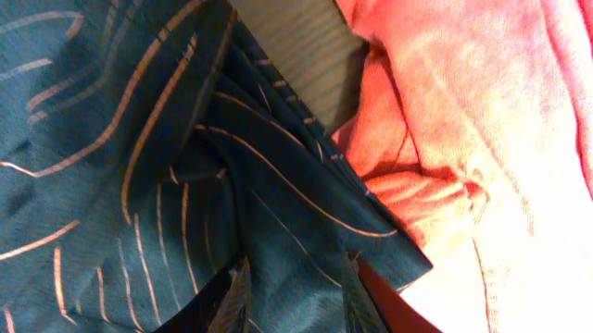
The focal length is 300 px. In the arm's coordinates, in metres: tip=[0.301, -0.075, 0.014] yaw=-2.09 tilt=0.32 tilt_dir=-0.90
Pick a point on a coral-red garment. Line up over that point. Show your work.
Coral-red garment: at (464, 140)
Spot straight below the gripper: (289, 261)
Error right in the image ≈ 0.060 m
Error up in the image ≈ 0.042 m
Image right, in the arm's axes = (cos(yaw), sin(yaw)) = (cos(-2.09), sin(-2.09)) = (-0.496, -0.868)
Image up, in the arm's axes = (-sin(yaw), cos(yaw)) = (0.868, -0.496)
Move = error right × image right + error up × image up = 0.060 × (-0.496, -0.868) + 0.042 × (0.868, -0.496) = (0.007, -0.073) m
New position = tip + move = (0.301, -0.075) + (0.007, -0.073) = (0.308, -0.148) m
Length of the move = √(0.007² + (-0.073)²) = 0.073 m
Lined up already (within 0.02 m)? 0.073 ≥ 0.02, so no
